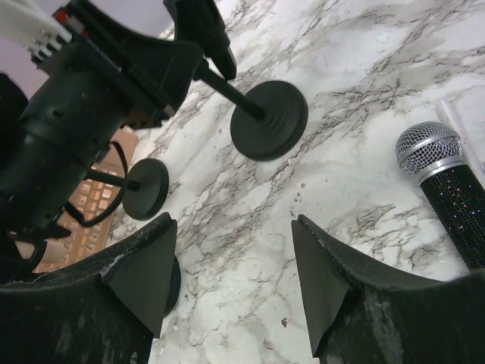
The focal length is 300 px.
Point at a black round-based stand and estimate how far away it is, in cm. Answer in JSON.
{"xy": [142, 202], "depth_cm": 49.4}
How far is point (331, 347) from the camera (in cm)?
8.6
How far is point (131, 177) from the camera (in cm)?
52.7
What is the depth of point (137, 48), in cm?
23.1
